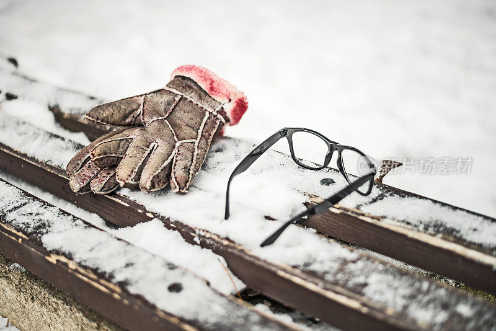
Q1. I'd like to know the distance between the pink fur trim on glove at x=217, y=90 and the eyeglass temple arm at x=319, y=207.
(A) 19.3 centimetres
(B) 11.2 centimetres
(C) 33.4 centimetres
(D) 6.5 centimetres
A1. A

Q2. Guess how far the eyeglass temple arm at x=319, y=207 is from the lens.
(A) 36.9 centimetres
(B) 18.0 centimetres
(C) 25.8 centimetres
A2. A

Q3. What's the front-to-back distance from the spot at pixel x=64, y=246 to the pink fur trim on glove at x=217, y=90, relative to the camera?
(A) 10.6 centimetres
(B) 17.8 centimetres
A3. A

Q4. How far from the camera would you say the brown glove at x=157, y=134 is?
(A) 9.7 centimetres
(B) 96.2 centimetres
(C) 44.8 centimetres
(D) 20.8 centimetres
A4. C

